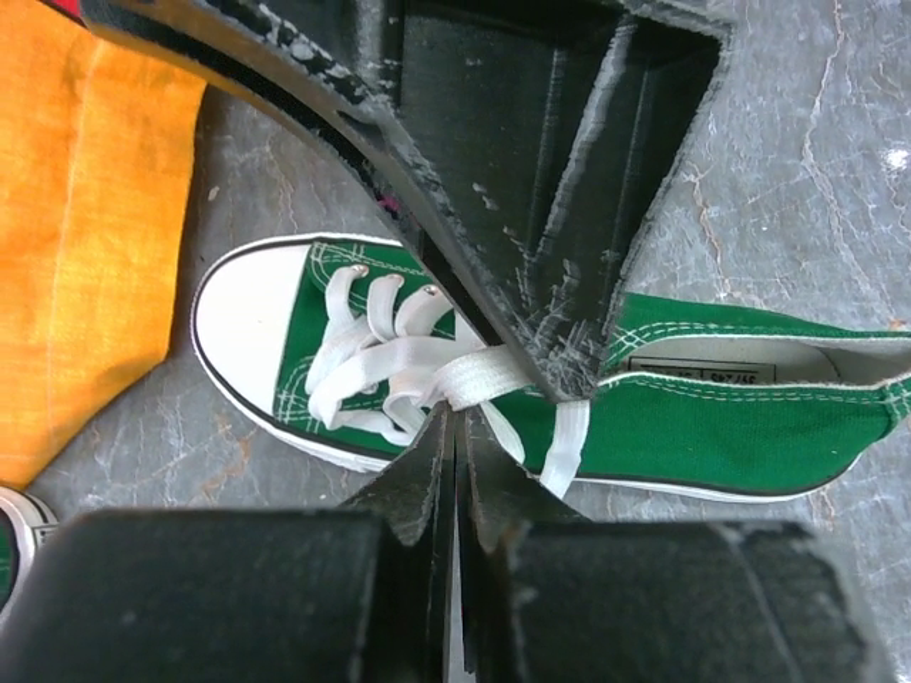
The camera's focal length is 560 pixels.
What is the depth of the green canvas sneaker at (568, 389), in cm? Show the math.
True size ≈ 24.4 cm
Edge pixels: (192, 322), (869, 444)
Size in the image = √((869 − 192)² + (444 − 322)²) = 688 px
Distance = focal length × true size ÷ size in the image = 560 × 24.4 ÷ 688 = 19.9 cm
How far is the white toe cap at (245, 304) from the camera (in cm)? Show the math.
True size ≈ 5.8 cm
Edge pixels: (226, 388), (258, 249)
Size in the image = √((258 − 226)² + (388 − 249)²) = 143 px
Distance = focal length × true size ÷ size in the image = 560 × 5.8 ÷ 143 = 22.7 cm
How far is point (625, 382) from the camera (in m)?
0.180
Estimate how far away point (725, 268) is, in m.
0.226
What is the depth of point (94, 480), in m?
0.267
